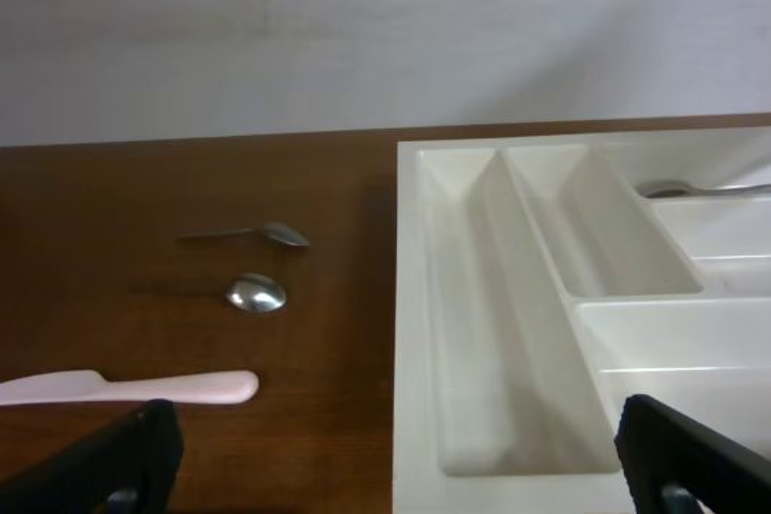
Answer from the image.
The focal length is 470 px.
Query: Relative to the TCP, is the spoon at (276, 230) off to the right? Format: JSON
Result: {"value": false}
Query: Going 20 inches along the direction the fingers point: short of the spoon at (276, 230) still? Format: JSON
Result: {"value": false}
